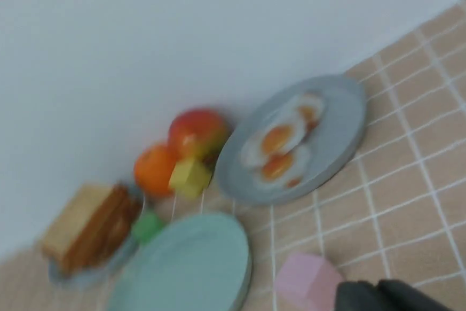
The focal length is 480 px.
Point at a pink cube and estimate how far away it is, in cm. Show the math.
Location: (308, 279)
Endpoints: (298, 306), (321, 257)
Span in the image = √((321 − 298)² + (306 − 257)²) = 54 px
Real span ≈ 4.5 cm
Distance from the camera = focal length × real span ÷ span in the image = 480 × 4.5 ÷ 54 = 40.0 cm
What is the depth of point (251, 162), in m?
0.551
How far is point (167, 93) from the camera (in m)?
0.637
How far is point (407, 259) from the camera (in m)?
0.367
